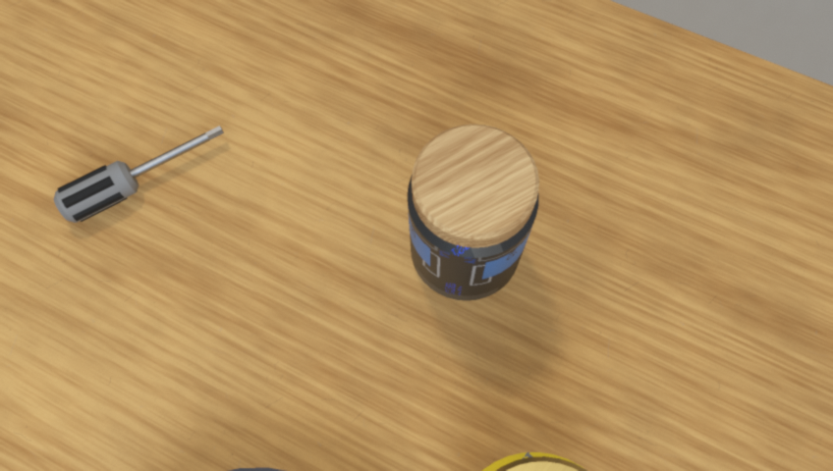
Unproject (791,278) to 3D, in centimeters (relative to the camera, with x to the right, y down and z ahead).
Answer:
(21.8, 2.5, 41.0)

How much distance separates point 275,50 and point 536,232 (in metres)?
0.213

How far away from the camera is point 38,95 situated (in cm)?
46.2

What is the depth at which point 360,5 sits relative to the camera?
1.589 feet

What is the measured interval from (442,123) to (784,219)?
21.6 centimetres

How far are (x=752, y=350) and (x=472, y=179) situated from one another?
0.200 metres

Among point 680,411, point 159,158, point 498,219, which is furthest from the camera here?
point 159,158

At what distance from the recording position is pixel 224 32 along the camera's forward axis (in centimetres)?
47.8

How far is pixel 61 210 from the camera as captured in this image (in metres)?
0.411

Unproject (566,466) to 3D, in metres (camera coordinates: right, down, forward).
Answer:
(0.057, 0.088, 0.266)

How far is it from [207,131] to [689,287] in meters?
0.303

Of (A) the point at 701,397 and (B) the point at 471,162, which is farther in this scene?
(A) the point at 701,397

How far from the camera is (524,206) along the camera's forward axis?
1.047 ft

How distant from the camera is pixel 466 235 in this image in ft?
1.035

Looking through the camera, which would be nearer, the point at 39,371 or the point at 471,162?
the point at 471,162

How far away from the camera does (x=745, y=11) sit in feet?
4.661

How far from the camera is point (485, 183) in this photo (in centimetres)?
32.4
